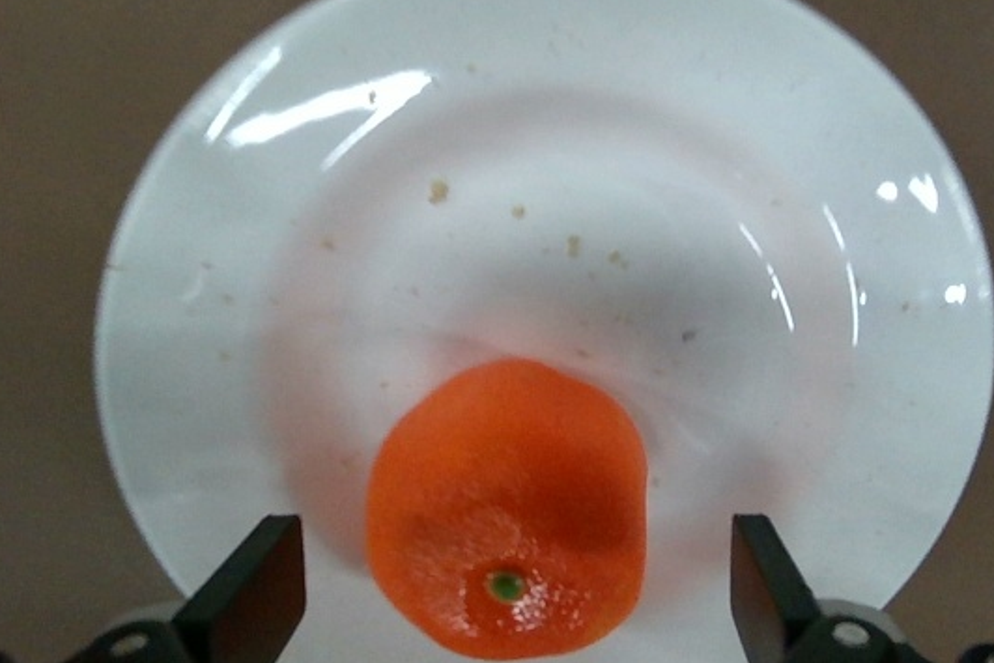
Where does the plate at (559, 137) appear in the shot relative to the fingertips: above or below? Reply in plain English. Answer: The plate at (559, 137) appears above the fingertips in the shot.
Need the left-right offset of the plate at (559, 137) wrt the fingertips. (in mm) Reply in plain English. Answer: Roughly 9 millimeters right for the plate.
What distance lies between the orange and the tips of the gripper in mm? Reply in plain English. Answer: 14 millimeters.
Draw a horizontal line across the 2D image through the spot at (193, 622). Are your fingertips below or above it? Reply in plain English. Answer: The fingertips appear above the spot at (193, 622) in the 2D image.
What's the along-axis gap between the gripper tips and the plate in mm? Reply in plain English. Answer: About 20 millimeters.
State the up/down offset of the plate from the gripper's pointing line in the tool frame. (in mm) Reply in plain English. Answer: A correction of 90 millimeters up.
